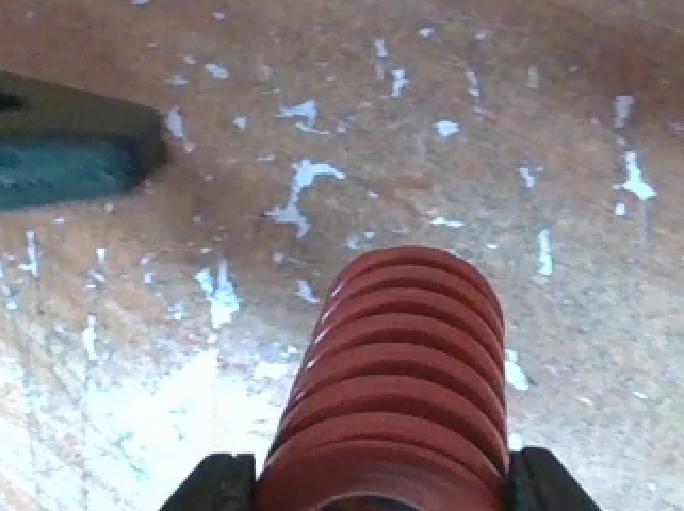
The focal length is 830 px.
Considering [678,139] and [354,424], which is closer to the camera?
[354,424]

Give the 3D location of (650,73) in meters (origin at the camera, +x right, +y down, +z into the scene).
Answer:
(0.088, -0.052, 0.228)

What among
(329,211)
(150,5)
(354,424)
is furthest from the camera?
(150,5)

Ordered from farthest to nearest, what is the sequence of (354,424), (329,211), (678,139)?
(329,211), (678,139), (354,424)

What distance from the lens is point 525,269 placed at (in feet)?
0.79

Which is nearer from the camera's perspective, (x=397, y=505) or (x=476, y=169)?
(x=397, y=505)

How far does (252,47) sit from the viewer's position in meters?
0.27

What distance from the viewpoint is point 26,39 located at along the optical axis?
0.985 feet

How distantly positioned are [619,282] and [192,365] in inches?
5.45

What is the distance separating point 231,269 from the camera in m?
0.27

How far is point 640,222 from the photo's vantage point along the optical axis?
0.23 meters

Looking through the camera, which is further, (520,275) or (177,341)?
(177,341)

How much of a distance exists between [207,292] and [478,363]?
0.18 metres

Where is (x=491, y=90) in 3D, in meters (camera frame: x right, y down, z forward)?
(0.045, -0.049, 0.244)

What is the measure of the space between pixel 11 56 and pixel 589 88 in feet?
0.67

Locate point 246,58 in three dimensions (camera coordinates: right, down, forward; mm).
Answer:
(-31, -65, 271)

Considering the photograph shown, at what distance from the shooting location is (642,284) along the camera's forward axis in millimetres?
230

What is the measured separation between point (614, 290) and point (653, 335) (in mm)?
16

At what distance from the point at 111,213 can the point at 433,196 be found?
0.11 metres

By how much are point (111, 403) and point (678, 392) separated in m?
0.18

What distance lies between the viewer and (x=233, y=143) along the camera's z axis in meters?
0.27

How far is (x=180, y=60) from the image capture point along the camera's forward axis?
0.916 feet

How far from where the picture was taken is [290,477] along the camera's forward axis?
0.289 feet
